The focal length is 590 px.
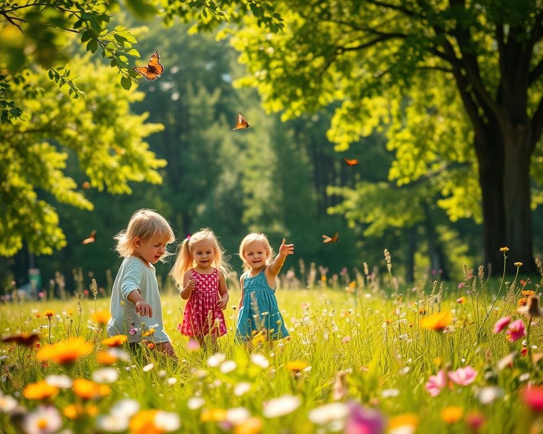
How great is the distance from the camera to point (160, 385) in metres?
2.92

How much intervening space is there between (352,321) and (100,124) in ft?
29.8

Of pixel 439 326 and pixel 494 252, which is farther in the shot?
pixel 494 252

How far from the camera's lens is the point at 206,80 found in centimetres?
4216

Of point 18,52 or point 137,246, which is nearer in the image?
point 18,52

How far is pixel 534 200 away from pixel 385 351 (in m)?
16.0

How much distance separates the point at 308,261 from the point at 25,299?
18569 mm

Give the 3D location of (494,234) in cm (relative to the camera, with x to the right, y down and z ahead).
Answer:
(428, 34, 1130)

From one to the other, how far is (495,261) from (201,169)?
88.3 feet

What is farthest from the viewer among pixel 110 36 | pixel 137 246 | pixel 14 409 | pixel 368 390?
pixel 137 246

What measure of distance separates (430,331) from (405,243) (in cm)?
3388

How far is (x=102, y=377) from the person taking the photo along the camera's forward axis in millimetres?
1918

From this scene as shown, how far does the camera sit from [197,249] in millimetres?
4973

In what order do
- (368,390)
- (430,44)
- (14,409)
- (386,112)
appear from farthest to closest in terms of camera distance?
(386,112), (430,44), (368,390), (14,409)

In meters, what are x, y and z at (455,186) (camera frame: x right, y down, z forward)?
(4.84, -0.79, 15.48)

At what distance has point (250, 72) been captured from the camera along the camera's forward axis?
11.1 metres

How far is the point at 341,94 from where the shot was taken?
11930mm

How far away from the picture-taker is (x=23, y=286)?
32625 mm

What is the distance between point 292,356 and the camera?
3.62 meters

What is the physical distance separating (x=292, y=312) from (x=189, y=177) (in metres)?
30.8

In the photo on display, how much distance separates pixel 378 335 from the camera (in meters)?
3.95

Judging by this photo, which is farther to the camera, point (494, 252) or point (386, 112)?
point (386, 112)

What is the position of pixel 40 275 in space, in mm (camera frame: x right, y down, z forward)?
(-13156, 3333, 33562)
